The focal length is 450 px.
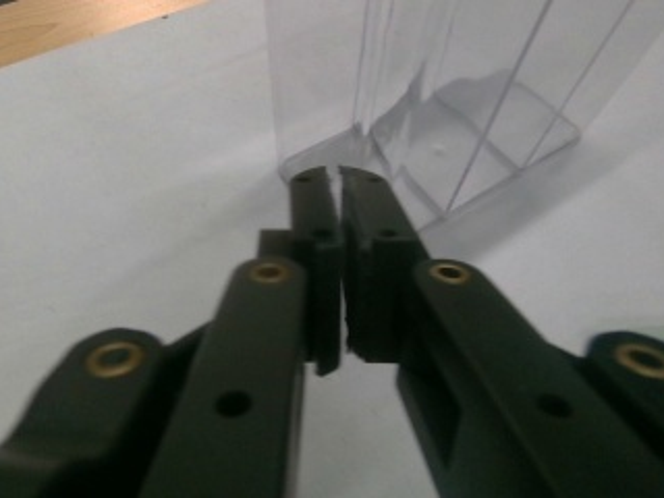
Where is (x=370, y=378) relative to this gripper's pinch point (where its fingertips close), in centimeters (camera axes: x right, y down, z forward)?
(1.4, 4.6, 3.6)

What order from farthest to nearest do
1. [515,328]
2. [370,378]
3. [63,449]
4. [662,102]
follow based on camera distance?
[662,102], [370,378], [515,328], [63,449]

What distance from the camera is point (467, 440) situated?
64mm

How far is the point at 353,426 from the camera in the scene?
13.6cm

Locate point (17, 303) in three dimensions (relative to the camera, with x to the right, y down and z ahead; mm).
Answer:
(-110, 19, 149)

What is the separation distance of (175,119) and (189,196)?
46 millimetres

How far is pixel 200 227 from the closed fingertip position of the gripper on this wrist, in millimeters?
79

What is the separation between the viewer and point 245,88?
21.2cm

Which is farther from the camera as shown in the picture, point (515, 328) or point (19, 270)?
point (19, 270)

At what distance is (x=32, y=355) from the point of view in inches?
5.52

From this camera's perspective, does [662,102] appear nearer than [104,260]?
No

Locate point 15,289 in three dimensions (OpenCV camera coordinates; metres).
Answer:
(-0.112, 0.014, 0.152)

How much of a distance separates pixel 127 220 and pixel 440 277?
0.133 meters

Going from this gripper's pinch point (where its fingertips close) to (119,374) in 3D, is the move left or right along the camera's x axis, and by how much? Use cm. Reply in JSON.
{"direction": "left", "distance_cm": 2.7}

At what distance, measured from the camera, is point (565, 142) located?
0.658 feet

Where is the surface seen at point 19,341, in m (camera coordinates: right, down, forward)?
(-0.104, 0.031, 0.143)

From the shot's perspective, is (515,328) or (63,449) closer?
(63,449)

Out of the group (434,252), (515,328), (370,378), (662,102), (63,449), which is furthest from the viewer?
(662,102)

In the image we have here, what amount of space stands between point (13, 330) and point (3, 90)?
129mm

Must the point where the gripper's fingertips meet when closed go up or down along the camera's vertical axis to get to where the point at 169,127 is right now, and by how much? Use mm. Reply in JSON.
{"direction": "up", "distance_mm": 50}

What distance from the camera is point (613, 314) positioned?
0.161 m

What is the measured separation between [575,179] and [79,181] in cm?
20.4

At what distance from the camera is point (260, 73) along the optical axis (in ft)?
0.717

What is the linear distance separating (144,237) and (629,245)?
18.3 centimetres

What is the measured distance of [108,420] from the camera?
5.3 centimetres

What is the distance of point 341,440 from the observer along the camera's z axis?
5.28 inches

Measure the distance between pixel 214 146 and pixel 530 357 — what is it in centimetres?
16.2
